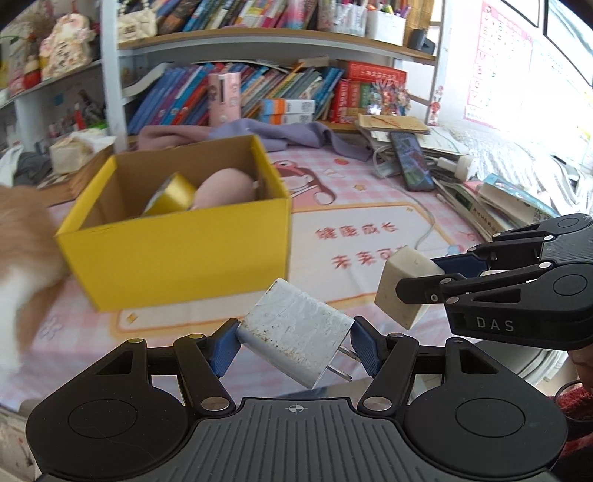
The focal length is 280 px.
3D dist the gold tape roll near 171,194 to pixel 108,70:
20.1 in
estimated 3D distance, pixel 368,171 to pixel 263,326:
22.2 in
spatial distance pixel 292,235 to pixel 134,414:
14.2 in
